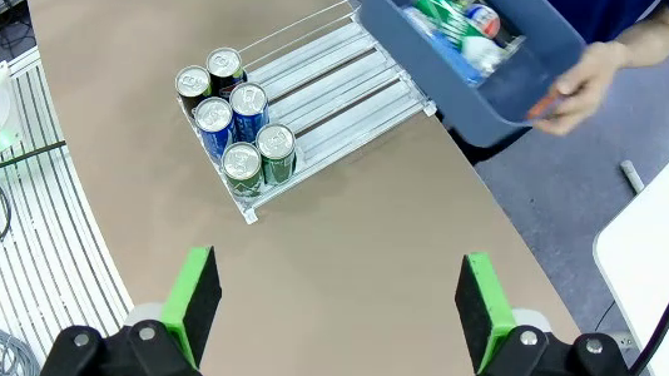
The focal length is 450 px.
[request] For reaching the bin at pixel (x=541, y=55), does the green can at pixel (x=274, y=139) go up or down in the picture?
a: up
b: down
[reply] a: up
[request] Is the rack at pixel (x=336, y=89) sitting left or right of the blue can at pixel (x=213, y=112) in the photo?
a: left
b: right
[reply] b: right
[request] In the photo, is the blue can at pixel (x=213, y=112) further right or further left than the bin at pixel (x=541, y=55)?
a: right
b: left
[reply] b: left
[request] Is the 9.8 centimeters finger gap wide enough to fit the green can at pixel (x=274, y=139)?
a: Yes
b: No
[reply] a: Yes
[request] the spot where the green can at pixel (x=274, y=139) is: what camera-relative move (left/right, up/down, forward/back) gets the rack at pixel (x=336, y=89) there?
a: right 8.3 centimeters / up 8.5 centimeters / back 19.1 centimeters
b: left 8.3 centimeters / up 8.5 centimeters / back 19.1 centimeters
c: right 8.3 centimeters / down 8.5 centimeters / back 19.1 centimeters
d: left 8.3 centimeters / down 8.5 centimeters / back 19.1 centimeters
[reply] d: left 8.3 centimeters / down 8.5 centimeters / back 19.1 centimeters
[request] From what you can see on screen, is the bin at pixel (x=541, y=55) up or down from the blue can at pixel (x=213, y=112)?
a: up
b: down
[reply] a: up
